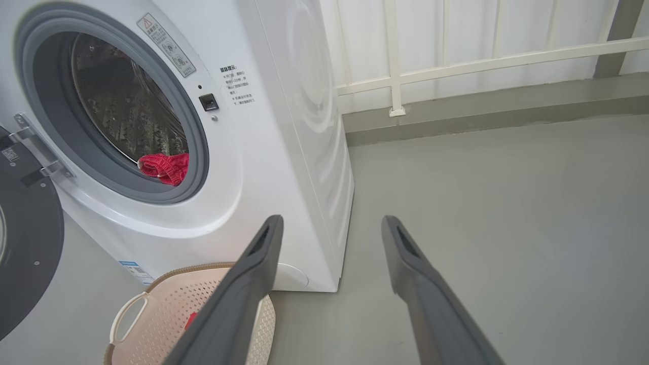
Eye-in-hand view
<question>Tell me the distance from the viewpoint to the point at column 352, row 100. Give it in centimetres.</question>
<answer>Approximately 129.1 cm.</answer>
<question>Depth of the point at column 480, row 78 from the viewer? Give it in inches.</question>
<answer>That's 44.7 in.</answer>
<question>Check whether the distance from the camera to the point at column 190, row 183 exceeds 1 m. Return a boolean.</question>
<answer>False</answer>
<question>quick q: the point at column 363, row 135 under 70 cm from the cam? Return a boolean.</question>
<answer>False</answer>
